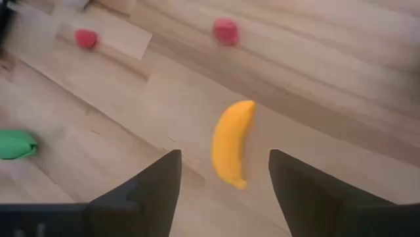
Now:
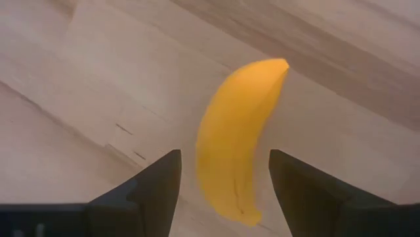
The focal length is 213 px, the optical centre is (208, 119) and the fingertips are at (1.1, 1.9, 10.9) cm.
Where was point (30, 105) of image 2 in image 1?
[119, 126]
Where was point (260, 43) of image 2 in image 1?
[246, 93]
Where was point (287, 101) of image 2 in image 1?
[261, 122]
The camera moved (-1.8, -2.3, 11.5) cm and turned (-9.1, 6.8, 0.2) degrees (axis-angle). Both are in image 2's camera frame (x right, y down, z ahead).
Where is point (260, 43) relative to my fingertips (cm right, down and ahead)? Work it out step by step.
Same point in image 1: (246, 93)
Lens distortion: small
With the camera's turn undone = (246, 93) rotated by (9.1, -6.8, -0.2) degrees = (221, 58)
Shift in x = 221 − 260 = -39 px
Pixels from centre = 221 − 208 = 13 px
Depth = (focal length × move right − pixels from centre × move ahead) ÷ shift = (213 × (-1.8) − 13 × 11.5) ÷ (-39) = (-383.4 − 149.5) ÷ (-39) = -532.9 ÷ (-39) = 13.7 cm
Right of the camera = (x − centre x) × depth ÷ focal length = (260 − 208) × 13.7 ÷ 213 = 3.3 cm
Down from the camera = (y − centre y) × depth ÷ focal length = (43 − 119) × 13.7 ÷ 213 = -4.9 cm
From the fingertips = (right, down, depth) − fingertips = (3.3, -4.9, 13.7) − (1.1, 1.9, 10.9) = (2.2, -6.8, 2.8) cm
Between the fingers? no
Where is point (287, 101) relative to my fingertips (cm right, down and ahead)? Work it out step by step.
Same point in image 1: (261, 122)
Lens distortion: small
With the camera's turn undone = (261, 122) rotated by (9.1, -6.8, -0.2) degrees = (235, 88)
Shift in x = 235 − 287 = -52 px
Pixels from centre = 235 − 208 = 27 px
Depth = (focal length × move right − pixels from centre × move ahead) ÷ shift = (213 × (-1.8) − 27 × 11.5) ÷ (-52) = (-383.4 − 310.5) ÷ (-52) = -693.9 ÷ (-52) = 13.3 cm
Right of the camera = (x − centre x) × depth ÷ focal length = (287 − 208) × 13.3 ÷ 213 = 4.9 cm
Down from the camera = (y − centre y) × depth ÷ focal length = (101 − 119) × 13.3 ÷ 213 = -1.1 cm
From the fingertips = (right, down, depth) − fingertips = (4.9, -1.1, 13.3) − (1.1, 1.9, 10.9) = (3.8, -3.0, 2.4) cm
Between the fingers? no
